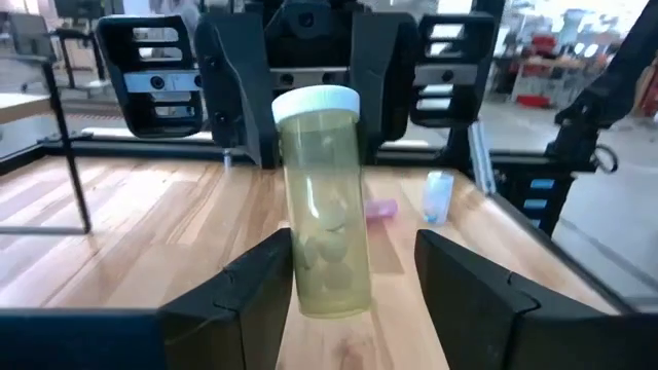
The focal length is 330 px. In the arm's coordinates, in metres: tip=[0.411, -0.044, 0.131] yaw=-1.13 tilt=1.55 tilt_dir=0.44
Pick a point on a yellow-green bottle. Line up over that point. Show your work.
Yellow-green bottle: at (327, 221)
Where the gripper would land: below the picture
Error right in the picture ~ -0.012 m
Error up in the picture ~ -0.011 m (measured in the arm's xy plane; from this camera angle, the point appears above the landing spot)
Picture right, in the arm's axes = (cos(yaw), sin(yaw)) = (cos(-1.13), sin(-1.13)) = (0.427, -0.904)
Picture up, in the arm's axes = (-sin(yaw), cos(yaw)) = (0.904, 0.427)
Move = error right * picture right + error up * picture up = -0.012 * (0.427, -0.904) + (-0.011) * (0.904, 0.427) = (-0.015, 0.006) m
Target = tip + move = (0.411, -0.044) + (-0.015, 0.006) = (0.396, -0.038) m
Length of the move = sqrt((-0.015)**2 + 0.006**2) = 0.016 m
Lined up before the move (within 0.02 m)? 0.016 < 0.02, so yes
